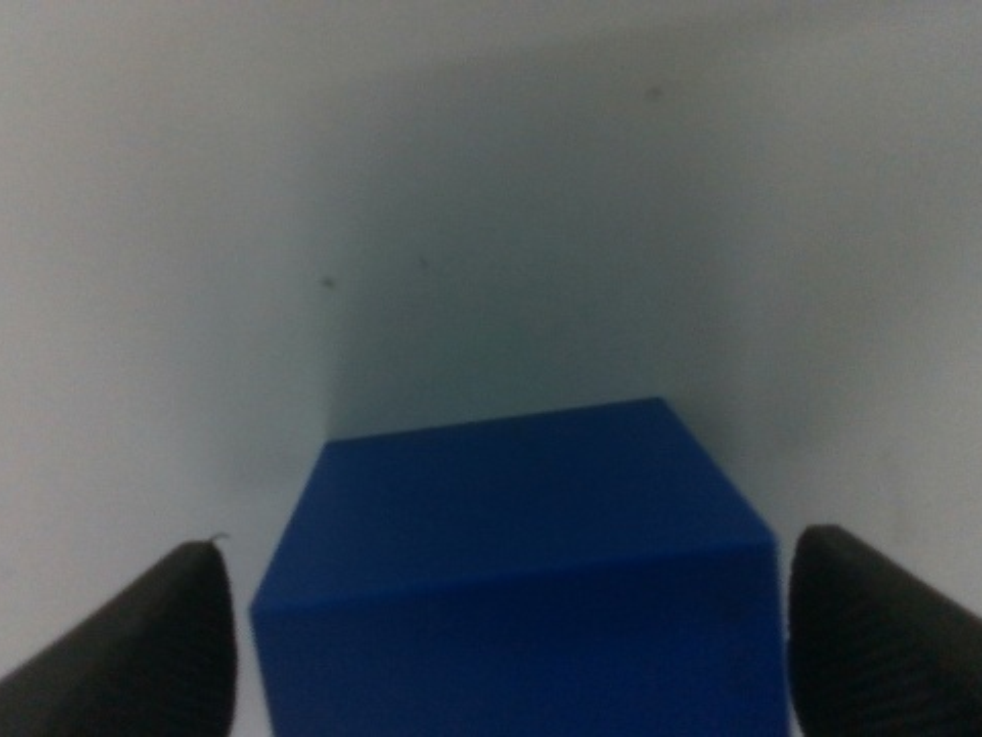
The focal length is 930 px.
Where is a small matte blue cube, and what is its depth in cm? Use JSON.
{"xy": [522, 582], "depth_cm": 10.2}
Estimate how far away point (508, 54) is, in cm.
13.9
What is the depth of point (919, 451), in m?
0.152
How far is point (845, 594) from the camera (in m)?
0.101
